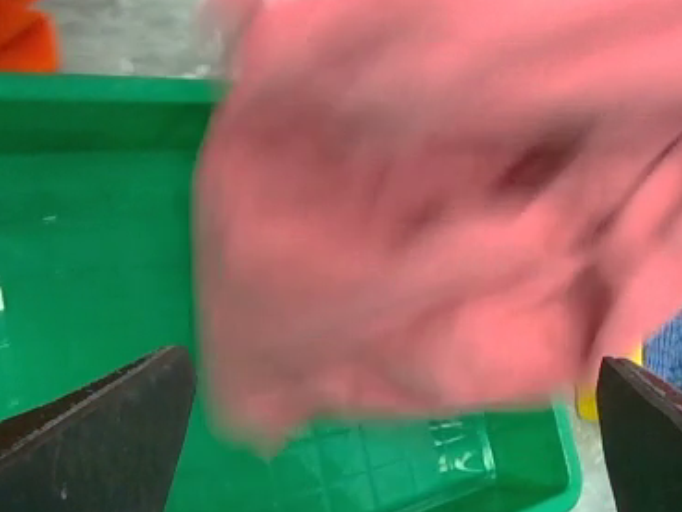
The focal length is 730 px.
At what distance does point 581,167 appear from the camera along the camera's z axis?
24.8 centimetres

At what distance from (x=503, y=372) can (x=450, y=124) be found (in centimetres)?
12.7

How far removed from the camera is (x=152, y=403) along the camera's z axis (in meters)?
0.132

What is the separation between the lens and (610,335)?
10.13 inches

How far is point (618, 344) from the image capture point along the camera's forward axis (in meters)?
0.257

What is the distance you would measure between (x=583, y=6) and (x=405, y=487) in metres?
0.303

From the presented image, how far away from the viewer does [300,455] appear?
384 mm

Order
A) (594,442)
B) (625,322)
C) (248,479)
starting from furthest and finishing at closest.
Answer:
1. (594,442)
2. (248,479)
3. (625,322)

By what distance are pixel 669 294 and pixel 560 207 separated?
0.049 m

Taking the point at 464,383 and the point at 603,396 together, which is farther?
the point at 464,383

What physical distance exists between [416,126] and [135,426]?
0.119 metres

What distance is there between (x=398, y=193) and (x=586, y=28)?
0.111 metres

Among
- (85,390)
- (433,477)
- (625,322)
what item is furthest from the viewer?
(433,477)

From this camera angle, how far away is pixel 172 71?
400 mm

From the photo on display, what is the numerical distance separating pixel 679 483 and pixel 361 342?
0.678 feet

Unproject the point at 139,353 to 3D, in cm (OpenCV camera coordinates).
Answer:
(-9.6, 4.7, 35.7)

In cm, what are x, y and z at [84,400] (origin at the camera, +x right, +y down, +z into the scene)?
(-3.9, 2.2, 11.4)

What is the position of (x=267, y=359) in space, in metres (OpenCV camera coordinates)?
(-0.032, 0.046, 0.328)

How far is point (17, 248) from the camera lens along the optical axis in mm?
342

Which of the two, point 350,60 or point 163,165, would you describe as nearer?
point 350,60

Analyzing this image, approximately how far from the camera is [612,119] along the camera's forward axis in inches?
7.95

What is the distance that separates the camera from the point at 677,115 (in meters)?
0.202
